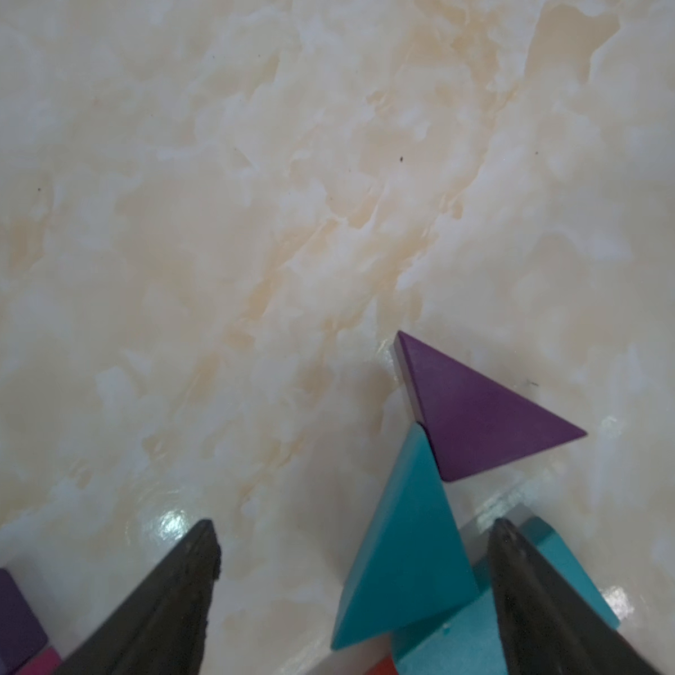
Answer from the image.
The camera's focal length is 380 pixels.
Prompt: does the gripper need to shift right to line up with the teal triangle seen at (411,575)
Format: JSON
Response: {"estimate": true}

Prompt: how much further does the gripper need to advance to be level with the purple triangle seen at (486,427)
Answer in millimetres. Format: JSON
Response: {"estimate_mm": 19}

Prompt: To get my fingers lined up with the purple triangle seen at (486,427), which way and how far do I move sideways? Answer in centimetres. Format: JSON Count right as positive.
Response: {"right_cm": 3.6}

